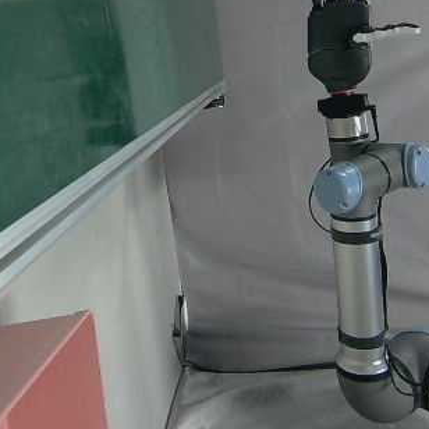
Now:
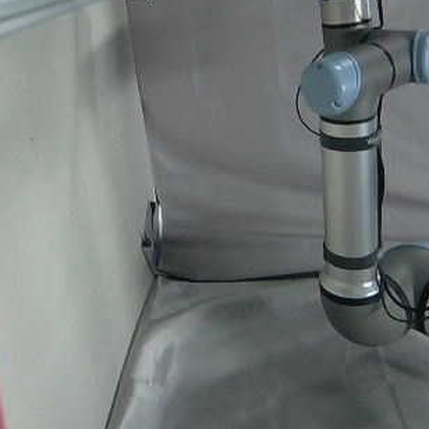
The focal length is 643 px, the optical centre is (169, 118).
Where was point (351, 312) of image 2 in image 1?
[364, 388]
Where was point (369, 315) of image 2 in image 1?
[380, 391]
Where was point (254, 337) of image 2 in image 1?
[277, 420]
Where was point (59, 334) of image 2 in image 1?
[115, 404]
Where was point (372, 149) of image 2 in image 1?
[375, 243]
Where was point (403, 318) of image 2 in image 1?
[409, 392]
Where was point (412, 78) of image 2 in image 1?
[405, 184]
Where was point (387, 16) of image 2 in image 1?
[382, 131]
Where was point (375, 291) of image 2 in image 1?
[384, 369]
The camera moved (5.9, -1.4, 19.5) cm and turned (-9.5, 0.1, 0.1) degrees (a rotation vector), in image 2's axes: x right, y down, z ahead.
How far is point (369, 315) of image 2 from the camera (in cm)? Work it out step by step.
Same point in image 1: (380, 391)
Lens distortion: small
Without the rotation = (380, 391) rotated by (9.5, -0.1, -0.1) degrees = (368, 272)
Shift in y = 272 - 315 = -43 px
Pixels from centre = 272 - 118 = 154 px
Depth = (focal length · move down - pixels from centre · move ahead) / shift = (643 · (-1.4) - 154 · 19.5) / (-43) = (-900.2 - 3003) / (-43) = -3903.2 / (-43) = 90.8 cm
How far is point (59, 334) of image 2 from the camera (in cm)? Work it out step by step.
Same point in image 1: (115, 404)
Lens distortion: small
Without the rotation = (115, 404) rotated by (9.5, -0.1, -0.1) degrees = (117, 284)
Shift in x = 117 - 59 = 58 px
Pixels from centre = 117 - 169 = -52 px
Depth = (focal length · move right - pixels from centre · move ahead) / shift = (643 · 5.9 - (-52) · 19.5) / 58 = (3793.7 - (-1014)) / 58 = 4807.7 / 58 = 82.9 cm
